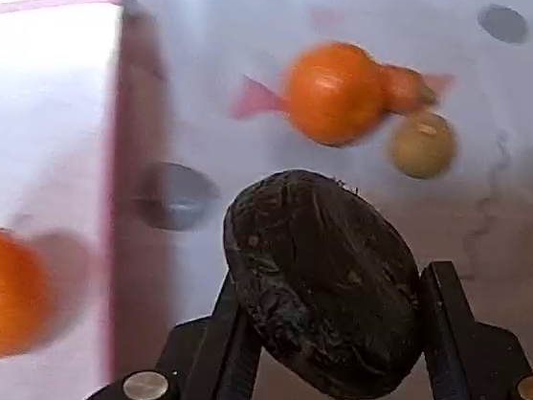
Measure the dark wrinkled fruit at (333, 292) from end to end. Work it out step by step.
Real span ~ 4.5 cm
Edges: (267, 178), (390, 391)
Span in pixels = sqrt((390 - 267)**2 + (391 - 178)**2) = 246 px
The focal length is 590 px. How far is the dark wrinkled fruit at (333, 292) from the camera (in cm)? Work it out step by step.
Depth = focal length * real span / span in pixels = 590 * 4.5 / 246 = 10.8 cm
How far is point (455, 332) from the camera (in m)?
0.09
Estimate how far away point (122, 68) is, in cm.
24.6
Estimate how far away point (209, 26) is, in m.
0.28
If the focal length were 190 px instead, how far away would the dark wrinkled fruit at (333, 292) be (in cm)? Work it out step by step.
Depth = focal length * real span / span in pixels = 190 * 4.5 / 246 = 3.5 cm
